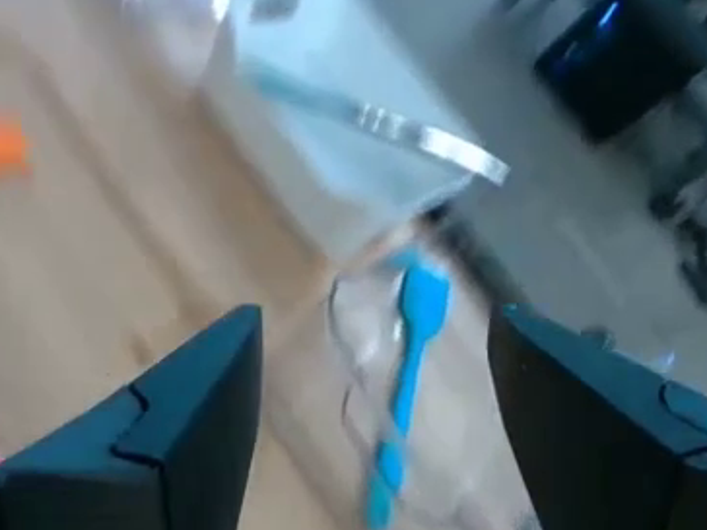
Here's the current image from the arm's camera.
1. alignment move for the blue spatula @ (401, 391)?
Right by 3.8 centimetres, down by 19.7 centimetres.
2. So how far away from us is the blue spatula @ (401, 391) in this picture?
About 42.7 centimetres.
